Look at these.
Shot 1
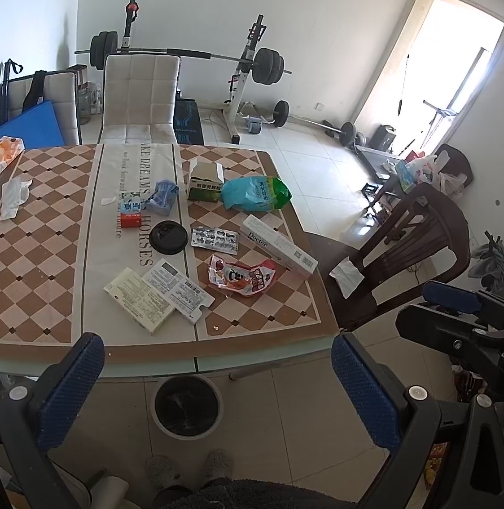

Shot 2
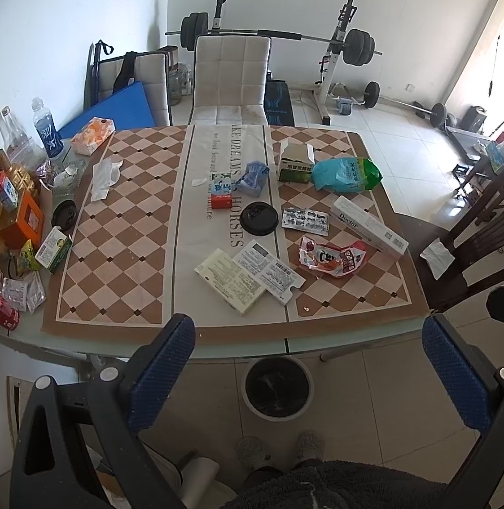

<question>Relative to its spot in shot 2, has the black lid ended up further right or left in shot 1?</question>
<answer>left</answer>
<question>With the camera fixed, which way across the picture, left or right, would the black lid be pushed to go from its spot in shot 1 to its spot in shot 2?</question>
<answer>right</answer>
